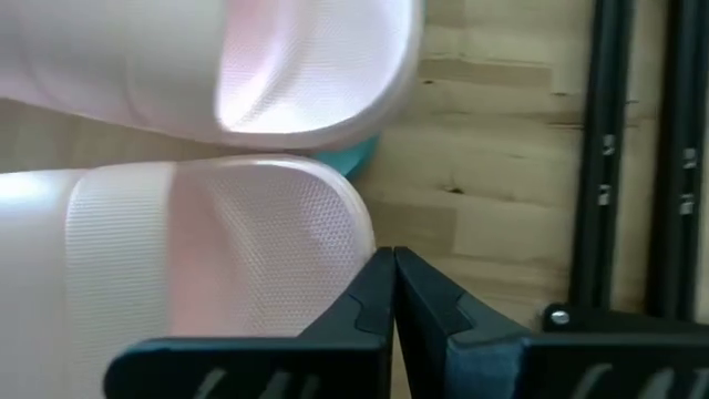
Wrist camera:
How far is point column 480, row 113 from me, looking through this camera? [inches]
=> Roughly 11 inches.
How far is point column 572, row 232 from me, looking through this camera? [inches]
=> Roughly 11 inches.
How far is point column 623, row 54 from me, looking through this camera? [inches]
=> Roughly 10 inches.
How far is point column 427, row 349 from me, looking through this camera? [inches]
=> Roughly 3 inches.
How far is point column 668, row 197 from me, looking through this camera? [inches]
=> Roughly 10 inches.
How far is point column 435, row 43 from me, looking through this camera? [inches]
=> Roughly 11 inches.
